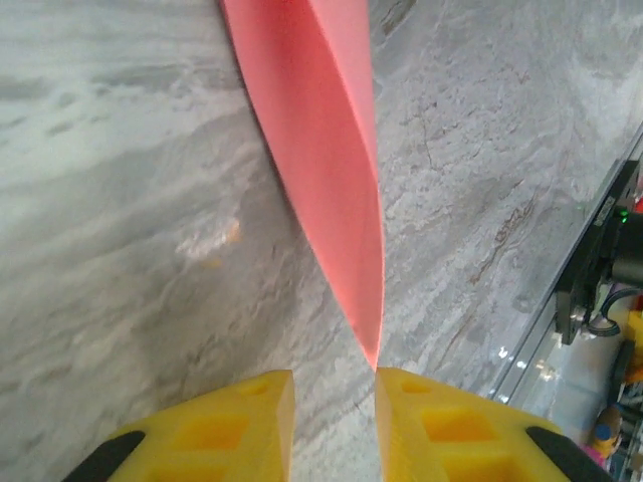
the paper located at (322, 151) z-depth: 9 centimeters
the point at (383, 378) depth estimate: 8 centimeters
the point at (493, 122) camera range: 16 centimeters
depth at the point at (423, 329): 15 centimeters
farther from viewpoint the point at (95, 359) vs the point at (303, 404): the point at (303, 404)
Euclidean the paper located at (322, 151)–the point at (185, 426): 6 centimeters
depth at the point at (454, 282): 16 centimeters
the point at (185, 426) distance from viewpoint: 7 centimeters
